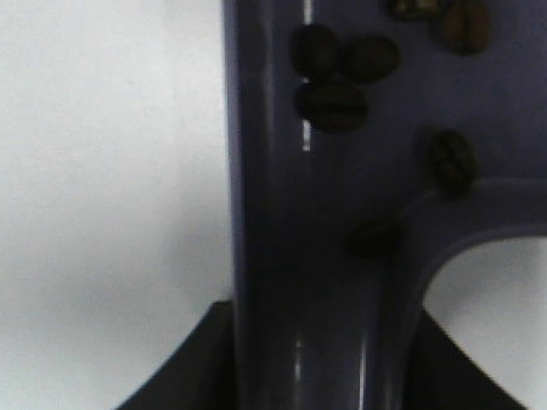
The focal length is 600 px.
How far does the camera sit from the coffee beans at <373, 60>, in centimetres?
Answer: 12.2cm
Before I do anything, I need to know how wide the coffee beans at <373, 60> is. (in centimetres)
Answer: 1.2cm
